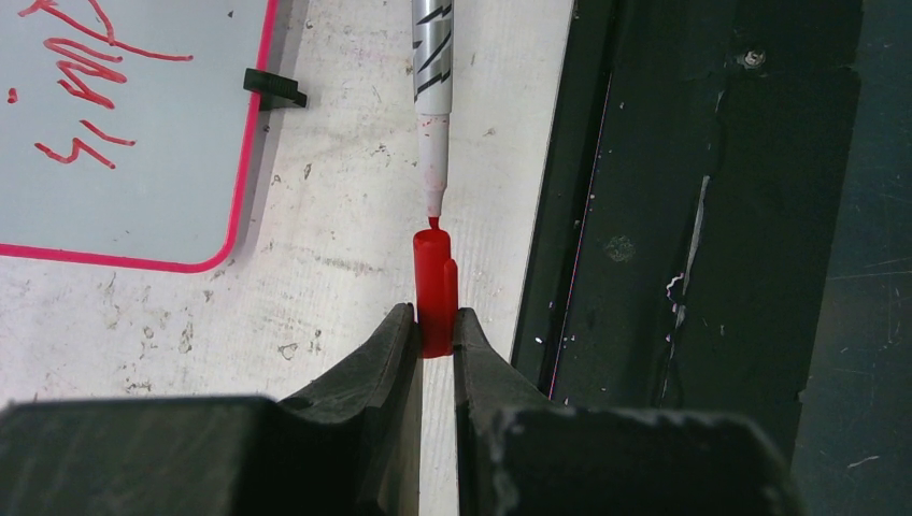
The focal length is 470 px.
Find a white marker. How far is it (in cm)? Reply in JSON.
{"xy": [431, 126], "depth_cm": 11.9}
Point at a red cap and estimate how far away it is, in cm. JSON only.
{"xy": [435, 266], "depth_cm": 13.0}
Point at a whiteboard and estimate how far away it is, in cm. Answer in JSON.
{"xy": [122, 69], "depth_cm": 25.4}
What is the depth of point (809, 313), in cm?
25.3
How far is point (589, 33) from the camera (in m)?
0.29
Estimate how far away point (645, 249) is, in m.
0.27
